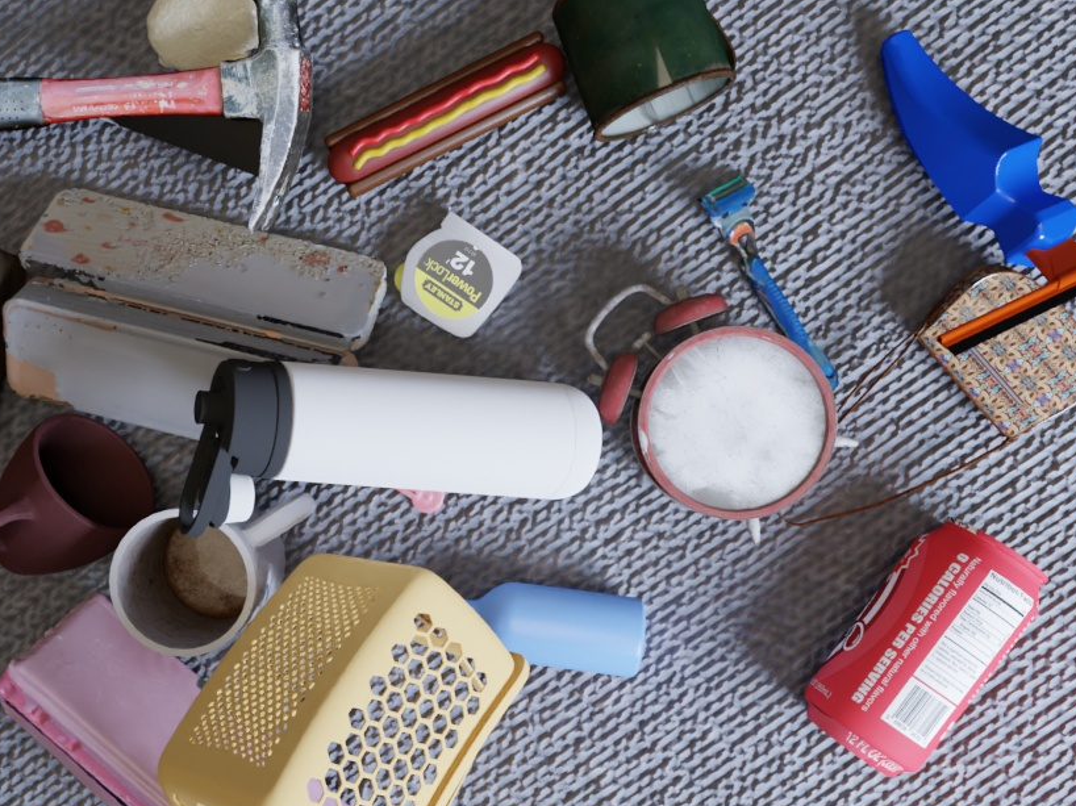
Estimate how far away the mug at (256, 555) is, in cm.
71.7
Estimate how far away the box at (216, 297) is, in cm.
74.3
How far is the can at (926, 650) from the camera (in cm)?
69.7
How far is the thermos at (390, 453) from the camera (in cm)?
67.9
